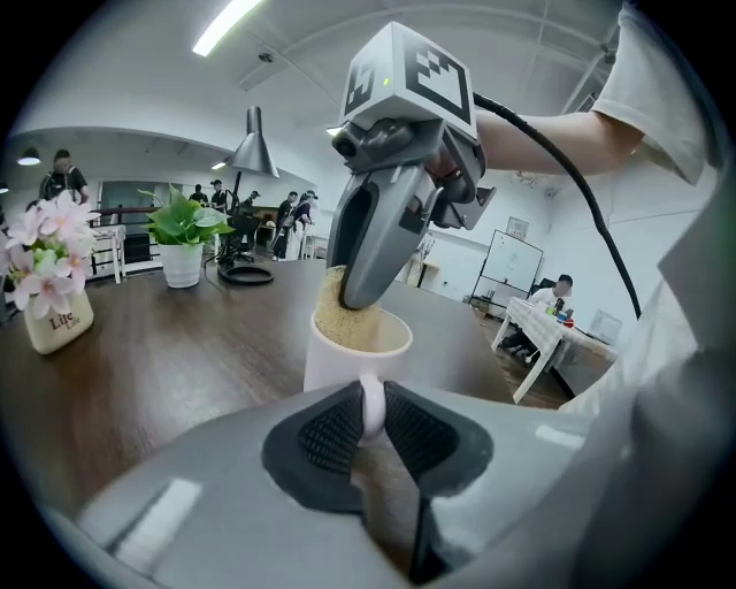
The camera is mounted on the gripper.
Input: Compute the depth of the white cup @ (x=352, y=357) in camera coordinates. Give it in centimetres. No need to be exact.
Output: Roughly 11 cm from the viewpoint.
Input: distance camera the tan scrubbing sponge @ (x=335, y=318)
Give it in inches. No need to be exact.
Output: About 5 in from the camera.
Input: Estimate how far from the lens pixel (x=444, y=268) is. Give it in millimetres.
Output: Somewhere near 3656 mm.
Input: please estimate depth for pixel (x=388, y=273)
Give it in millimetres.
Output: 110 mm.
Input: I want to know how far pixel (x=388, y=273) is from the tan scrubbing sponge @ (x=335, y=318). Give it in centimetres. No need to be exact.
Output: Around 5 cm.
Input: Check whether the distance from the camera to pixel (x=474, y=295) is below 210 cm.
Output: no
